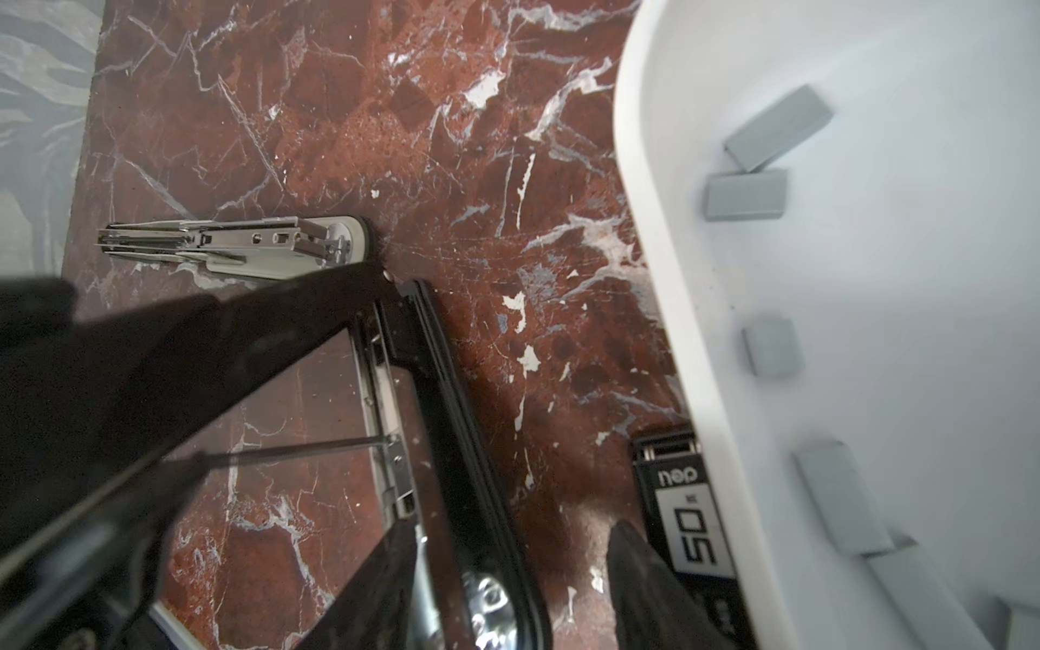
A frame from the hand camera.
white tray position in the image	[658, 264]
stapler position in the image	[450, 405]
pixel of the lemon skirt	Lemon skirt not visible
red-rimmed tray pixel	No red-rimmed tray visible
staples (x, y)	[745, 194]
